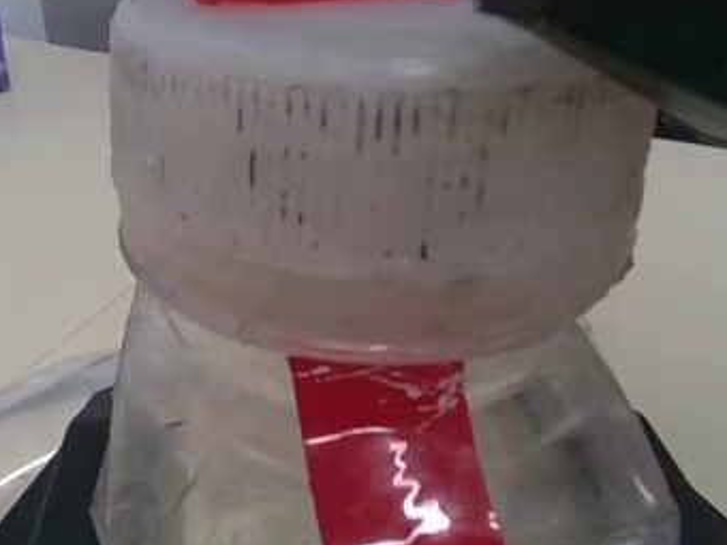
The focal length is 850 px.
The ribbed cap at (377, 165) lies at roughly 0.054 m from the camera.
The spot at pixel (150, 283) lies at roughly 0.062 m from the camera.
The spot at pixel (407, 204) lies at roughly 0.055 m from the camera.
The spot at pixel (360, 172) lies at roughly 0.054 m from the camera.
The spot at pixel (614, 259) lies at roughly 0.065 m from the camera.
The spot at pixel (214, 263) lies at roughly 0.058 m from the camera.
